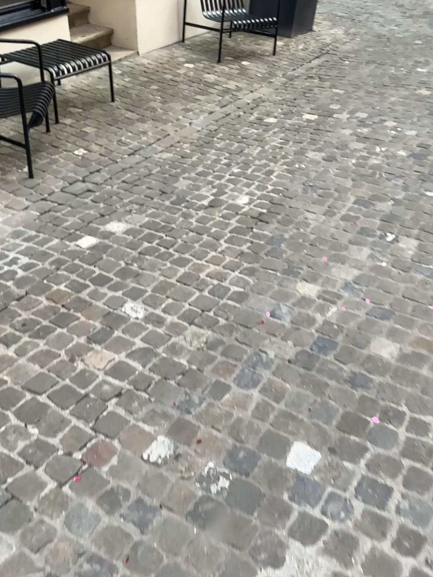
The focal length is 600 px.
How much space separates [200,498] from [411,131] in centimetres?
338

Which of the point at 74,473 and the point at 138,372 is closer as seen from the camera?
the point at 74,473

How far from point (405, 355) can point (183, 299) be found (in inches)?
35.9

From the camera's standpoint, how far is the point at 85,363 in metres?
2.20

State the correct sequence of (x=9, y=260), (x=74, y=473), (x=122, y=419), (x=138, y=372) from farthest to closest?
(x=9, y=260) > (x=138, y=372) > (x=122, y=419) > (x=74, y=473)

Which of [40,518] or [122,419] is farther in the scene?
[122,419]

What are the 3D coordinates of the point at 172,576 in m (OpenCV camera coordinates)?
(-0.11, 0.72, 1.53)

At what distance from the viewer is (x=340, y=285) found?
260 centimetres

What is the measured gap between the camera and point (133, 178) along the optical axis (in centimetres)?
357

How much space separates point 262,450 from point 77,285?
3.89 ft

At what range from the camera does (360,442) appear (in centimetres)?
188

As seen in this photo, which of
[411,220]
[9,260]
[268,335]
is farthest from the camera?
[411,220]

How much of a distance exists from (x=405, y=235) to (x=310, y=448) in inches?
58.3

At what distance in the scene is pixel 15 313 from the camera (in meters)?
2.46

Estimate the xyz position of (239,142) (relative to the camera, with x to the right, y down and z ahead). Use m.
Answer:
(0.16, -1.00, 4.07)

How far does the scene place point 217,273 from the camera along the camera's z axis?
2689mm

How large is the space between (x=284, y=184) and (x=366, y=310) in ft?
4.21

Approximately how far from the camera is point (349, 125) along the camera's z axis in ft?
14.3

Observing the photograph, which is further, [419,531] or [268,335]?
[268,335]

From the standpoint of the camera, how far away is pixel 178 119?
4435 millimetres

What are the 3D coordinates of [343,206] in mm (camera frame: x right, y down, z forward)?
(691, -444, 3241)

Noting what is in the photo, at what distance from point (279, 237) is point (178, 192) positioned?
76 cm

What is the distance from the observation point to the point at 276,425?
6.38 ft
